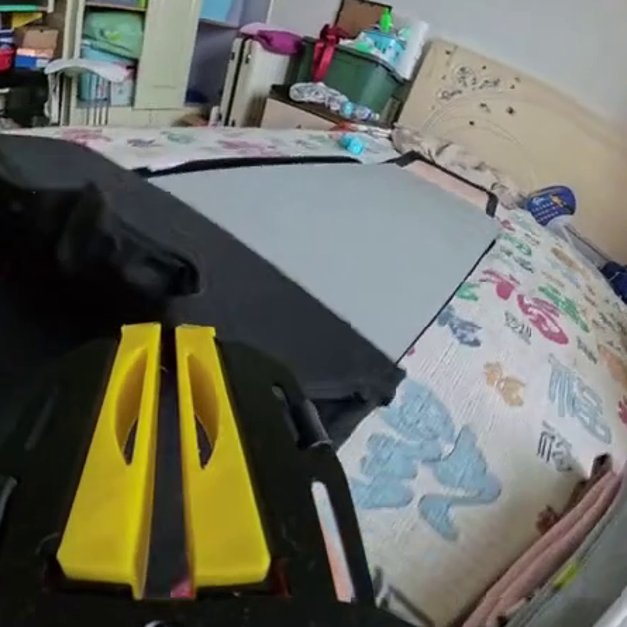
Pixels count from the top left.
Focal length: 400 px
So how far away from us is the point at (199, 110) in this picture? 2.67 m
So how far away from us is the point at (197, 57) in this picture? 2.57 m
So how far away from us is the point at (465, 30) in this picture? 1.85 m
